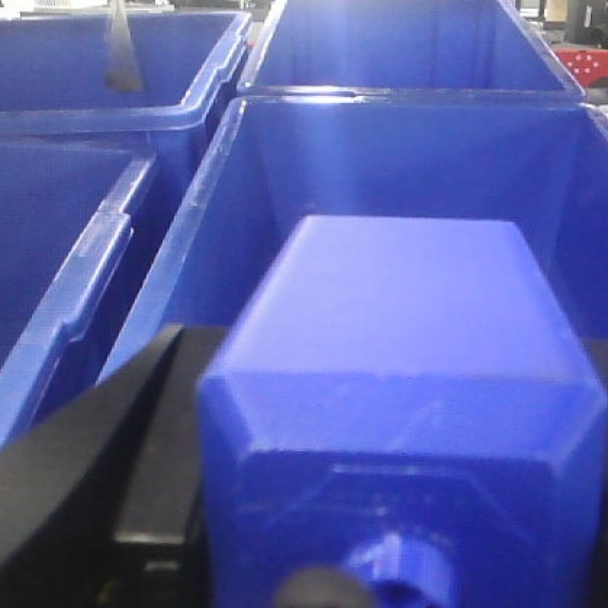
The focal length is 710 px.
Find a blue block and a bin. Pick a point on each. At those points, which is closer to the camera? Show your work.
Blue block: at (402, 391), depth ≈ 7.3 cm
Bin: at (370, 42), depth ≈ 108.2 cm
Comparison: 7.3 < 108.2
Closer to the camera: blue block
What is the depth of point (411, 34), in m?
1.078
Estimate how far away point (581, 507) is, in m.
0.070
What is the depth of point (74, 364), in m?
0.378
